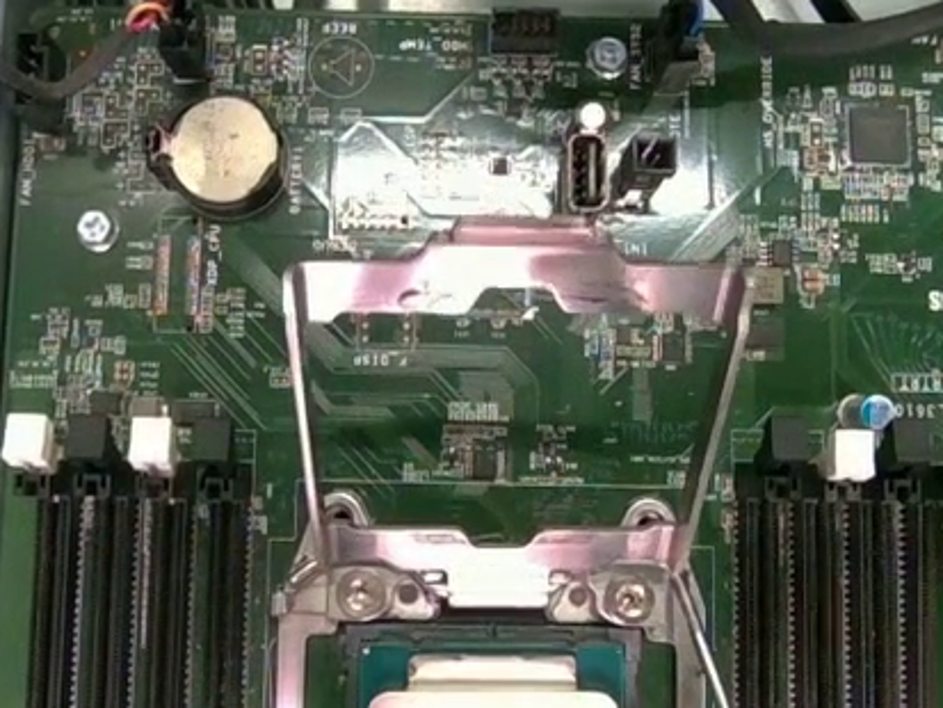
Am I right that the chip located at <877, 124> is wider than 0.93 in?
No.
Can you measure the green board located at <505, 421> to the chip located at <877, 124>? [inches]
Approximately 3.6 in.
